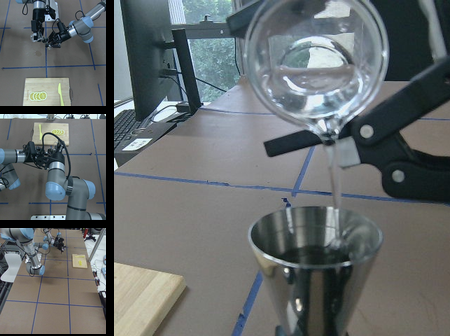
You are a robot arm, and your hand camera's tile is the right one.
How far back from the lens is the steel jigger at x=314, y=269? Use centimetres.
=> 15.7 centimetres
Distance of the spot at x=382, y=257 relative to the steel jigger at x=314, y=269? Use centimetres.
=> 31.1 centimetres
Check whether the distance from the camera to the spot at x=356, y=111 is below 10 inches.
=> yes
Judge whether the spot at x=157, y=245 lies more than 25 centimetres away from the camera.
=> yes
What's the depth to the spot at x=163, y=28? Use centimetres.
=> 104.3 centimetres
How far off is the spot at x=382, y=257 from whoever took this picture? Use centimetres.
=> 43.5 centimetres
